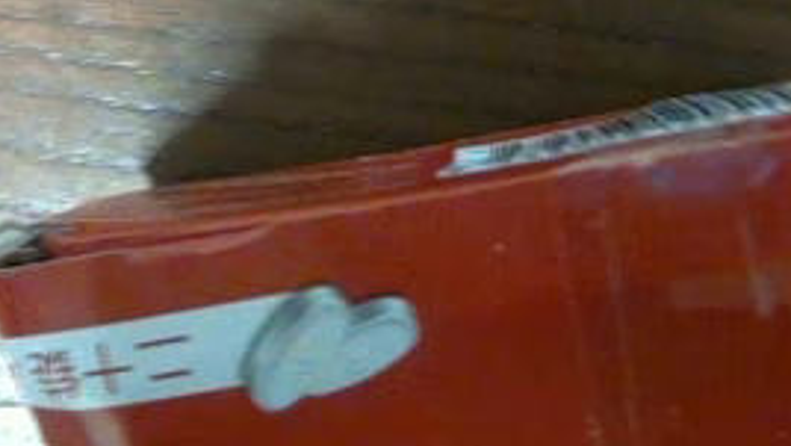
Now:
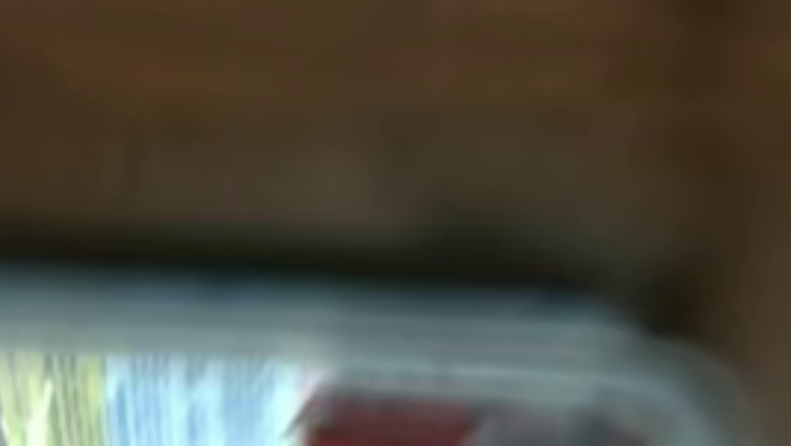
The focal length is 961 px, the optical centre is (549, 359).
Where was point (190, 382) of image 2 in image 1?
out of view
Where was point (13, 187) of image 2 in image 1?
out of view
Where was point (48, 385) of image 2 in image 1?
out of view
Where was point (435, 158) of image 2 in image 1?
out of view
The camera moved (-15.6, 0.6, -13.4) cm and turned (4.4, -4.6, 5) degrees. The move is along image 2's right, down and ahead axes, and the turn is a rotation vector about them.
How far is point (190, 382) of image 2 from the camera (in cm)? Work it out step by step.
Same point in image 1: out of view, so can't triangulate
Depth: about 21.2 cm
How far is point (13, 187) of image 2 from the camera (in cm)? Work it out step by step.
Same point in image 1: out of view, so can't triangulate
Depth: about 23.9 cm
